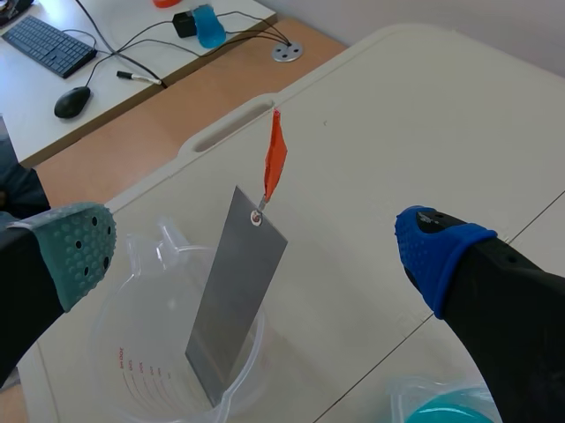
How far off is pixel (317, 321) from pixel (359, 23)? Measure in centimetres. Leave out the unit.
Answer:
64.7
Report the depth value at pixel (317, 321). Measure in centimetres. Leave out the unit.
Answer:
25.5
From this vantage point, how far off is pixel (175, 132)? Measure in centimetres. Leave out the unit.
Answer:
70.5
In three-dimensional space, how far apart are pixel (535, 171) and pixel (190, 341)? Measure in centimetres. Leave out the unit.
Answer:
31.1
